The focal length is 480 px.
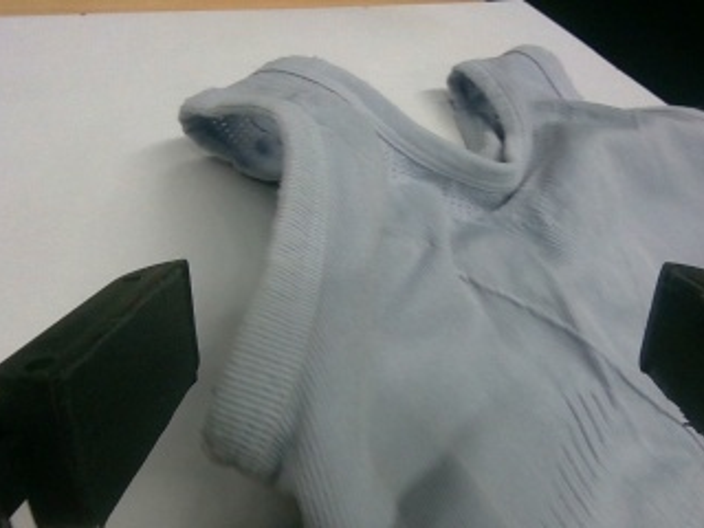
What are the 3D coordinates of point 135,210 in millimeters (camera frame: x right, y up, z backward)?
(-88, 22, -197)

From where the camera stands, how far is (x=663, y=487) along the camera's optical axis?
0.573 ft

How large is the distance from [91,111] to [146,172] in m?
0.048

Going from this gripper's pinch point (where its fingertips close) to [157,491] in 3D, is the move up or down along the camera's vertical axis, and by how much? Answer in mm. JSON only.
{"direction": "down", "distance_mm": 57}

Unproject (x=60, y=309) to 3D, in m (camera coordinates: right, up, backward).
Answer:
(-0.098, -0.015, -0.165)

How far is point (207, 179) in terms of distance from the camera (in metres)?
0.218

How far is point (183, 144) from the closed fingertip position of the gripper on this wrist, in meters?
0.162

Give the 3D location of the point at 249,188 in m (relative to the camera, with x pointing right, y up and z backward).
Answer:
(-0.046, 0.035, -0.220)

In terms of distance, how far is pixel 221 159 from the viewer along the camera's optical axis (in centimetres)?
22.4

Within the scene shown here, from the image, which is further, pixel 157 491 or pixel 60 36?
pixel 60 36

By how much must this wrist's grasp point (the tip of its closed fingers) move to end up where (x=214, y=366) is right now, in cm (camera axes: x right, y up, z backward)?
(-6.1, -2.7, -5.1)

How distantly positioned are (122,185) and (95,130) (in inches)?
1.49

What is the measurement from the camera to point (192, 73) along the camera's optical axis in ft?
0.867

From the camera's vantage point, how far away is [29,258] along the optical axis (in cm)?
17.4

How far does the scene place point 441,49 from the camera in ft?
1.167

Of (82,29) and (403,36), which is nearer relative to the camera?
(82,29)

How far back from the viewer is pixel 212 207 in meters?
0.208

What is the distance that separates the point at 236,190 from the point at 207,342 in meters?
0.078

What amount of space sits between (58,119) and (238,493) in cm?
18.3

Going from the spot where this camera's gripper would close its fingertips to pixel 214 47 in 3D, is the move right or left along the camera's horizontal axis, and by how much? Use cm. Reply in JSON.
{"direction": "left", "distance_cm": 9.6}

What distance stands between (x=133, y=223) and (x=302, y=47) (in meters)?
0.179

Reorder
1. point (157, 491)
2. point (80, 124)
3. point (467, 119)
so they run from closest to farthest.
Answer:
point (157, 491)
point (80, 124)
point (467, 119)

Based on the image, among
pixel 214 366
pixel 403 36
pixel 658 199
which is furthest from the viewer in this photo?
pixel 403 36

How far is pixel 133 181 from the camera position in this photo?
20.7 centimetres

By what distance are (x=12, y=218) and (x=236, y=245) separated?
0.266 ft

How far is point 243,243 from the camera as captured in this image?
0.655ft

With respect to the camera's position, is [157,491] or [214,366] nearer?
[157,491]
